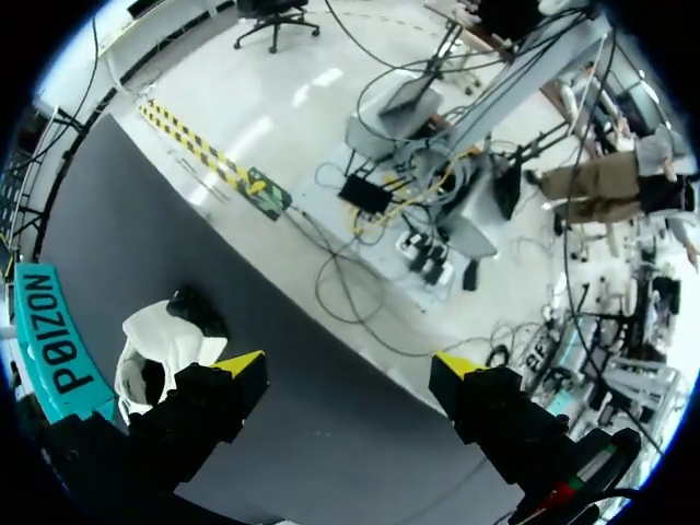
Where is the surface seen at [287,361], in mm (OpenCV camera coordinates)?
(-74, 108, 245)

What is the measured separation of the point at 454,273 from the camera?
95.6 centimetres

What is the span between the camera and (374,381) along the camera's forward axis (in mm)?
255

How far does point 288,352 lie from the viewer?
246 millimetres

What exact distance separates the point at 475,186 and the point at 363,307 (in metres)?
0.702

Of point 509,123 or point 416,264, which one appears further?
point 509,123

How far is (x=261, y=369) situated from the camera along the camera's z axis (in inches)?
3.71

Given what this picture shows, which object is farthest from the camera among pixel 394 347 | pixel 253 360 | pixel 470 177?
pixel 394 347

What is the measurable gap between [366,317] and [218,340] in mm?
832

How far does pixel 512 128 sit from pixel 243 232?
196.7 centimetres

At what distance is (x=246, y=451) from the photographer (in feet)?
0.755

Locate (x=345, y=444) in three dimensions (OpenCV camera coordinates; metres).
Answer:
(-0.008, 0.238, 0.246)

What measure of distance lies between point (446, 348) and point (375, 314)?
16.72 inches

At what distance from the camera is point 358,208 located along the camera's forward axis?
35.89 inches

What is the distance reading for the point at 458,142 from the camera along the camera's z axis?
623 mm

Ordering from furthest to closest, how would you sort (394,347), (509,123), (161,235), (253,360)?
1. (509,123)
2. (394,347)
3. (161,235)
4. (253,360)

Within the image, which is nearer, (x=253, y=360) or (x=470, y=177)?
(x=253, y=360)

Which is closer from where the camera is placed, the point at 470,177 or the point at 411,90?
the point at 411,90

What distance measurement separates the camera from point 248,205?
977mm

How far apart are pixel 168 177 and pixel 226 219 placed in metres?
0.518

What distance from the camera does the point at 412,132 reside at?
76.2 cm

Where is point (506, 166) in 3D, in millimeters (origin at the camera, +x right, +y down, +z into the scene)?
(653, -426, 737)

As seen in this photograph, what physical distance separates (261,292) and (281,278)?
30.05 inches
